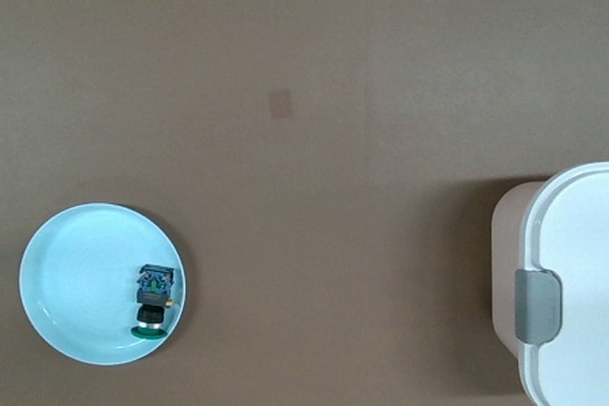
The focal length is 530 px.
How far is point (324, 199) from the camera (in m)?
0.59
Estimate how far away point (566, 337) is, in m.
0.45
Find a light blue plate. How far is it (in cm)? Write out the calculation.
Position in the image: (84, 260)
Opposite edges: (43, 225), (161, 343)
Apparent span = √((161 − 43)² + (343 − 225)²) = 167 px
Physical span ≈ 18.4 cm
Distance from the camera = focal length × physical span ÷ apparent span = 530 × 18.4 ÷ 167 = 58.4 cm
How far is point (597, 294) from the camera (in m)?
0.44
